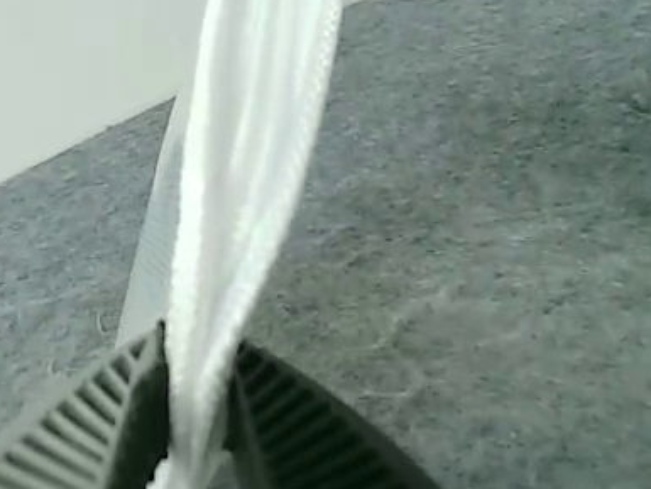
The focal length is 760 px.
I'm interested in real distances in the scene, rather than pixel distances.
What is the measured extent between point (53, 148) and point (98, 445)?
0.374 metres

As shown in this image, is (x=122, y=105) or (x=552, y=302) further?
(x=122, y=105)

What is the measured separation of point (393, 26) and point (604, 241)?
182mm

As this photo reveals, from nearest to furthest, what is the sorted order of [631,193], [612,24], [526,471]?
[526,471], [631,193], [612,24]

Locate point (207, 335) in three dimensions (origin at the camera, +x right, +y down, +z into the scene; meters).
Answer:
(-0.019, 0.014, 0.119)

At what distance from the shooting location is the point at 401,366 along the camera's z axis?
265 millimetres

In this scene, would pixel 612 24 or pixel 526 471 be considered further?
pixel 612 24

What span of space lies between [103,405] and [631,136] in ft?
0.885

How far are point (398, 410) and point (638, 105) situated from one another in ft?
0.555

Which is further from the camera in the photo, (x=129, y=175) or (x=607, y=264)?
(x=129, y=175)

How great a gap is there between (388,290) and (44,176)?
204 mm

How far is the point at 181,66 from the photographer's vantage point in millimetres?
448

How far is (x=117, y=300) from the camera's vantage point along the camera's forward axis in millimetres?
315

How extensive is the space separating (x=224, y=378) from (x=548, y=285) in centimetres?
18.3

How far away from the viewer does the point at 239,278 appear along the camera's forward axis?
12.4 centimetres

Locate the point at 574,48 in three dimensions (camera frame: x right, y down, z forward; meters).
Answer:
(0.114, -0.091, 0.362)

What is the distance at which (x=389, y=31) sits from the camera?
40.8 centimetres

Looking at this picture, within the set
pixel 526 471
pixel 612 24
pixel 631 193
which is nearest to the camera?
pixel 526 471

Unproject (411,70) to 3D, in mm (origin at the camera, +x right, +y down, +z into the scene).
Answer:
(42, -85, 377)

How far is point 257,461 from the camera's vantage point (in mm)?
97

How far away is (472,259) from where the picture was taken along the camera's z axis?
0.950 ft

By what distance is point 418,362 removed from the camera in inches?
10.43

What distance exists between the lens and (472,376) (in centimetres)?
25.8
